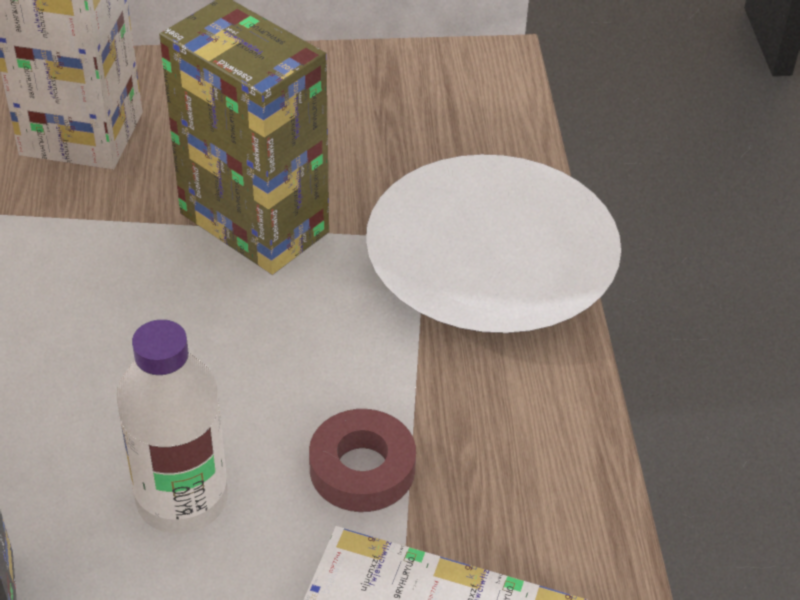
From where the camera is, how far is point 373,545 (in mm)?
854

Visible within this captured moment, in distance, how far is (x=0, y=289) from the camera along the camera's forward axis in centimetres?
101.9

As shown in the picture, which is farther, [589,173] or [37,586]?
[589,173]

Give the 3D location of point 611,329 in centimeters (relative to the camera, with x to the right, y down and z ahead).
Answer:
(28.2, 3.9, 193.3)

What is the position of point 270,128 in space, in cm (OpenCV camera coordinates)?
(-8.4, -11.1, 94.1)

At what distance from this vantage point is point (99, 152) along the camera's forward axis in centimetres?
109.9

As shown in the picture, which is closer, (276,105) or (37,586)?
(37,586)

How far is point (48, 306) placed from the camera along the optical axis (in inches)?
39.72

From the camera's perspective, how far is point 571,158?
7.122 ft

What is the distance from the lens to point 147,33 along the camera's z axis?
52.52 inches

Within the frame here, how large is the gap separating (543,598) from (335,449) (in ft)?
0.534

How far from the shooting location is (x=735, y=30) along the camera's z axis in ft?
7.887

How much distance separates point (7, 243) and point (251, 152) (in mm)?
214

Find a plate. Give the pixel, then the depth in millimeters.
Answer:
(493, 243), 1057 millimeters

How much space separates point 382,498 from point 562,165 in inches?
13.94

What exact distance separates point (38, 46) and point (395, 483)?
41.6cm

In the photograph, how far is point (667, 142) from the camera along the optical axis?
2202mm

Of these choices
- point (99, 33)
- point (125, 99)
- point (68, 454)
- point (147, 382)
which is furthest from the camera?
point (125, 99)
